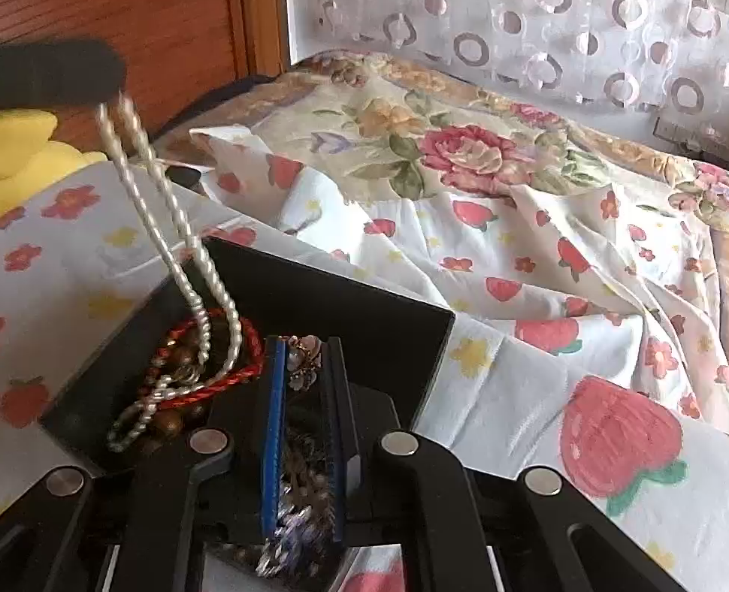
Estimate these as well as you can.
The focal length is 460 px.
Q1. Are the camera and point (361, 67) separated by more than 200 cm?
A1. no

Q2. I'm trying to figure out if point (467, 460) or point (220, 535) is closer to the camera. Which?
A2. point (220, 535)

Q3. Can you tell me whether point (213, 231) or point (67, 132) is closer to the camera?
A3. point (213, 231)

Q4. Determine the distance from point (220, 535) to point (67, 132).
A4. about 95.2 cm

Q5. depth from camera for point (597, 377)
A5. about 23.6 cm

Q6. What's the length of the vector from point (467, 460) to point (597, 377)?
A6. about 9.2 cm

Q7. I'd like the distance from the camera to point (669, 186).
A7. about 87.6 cm

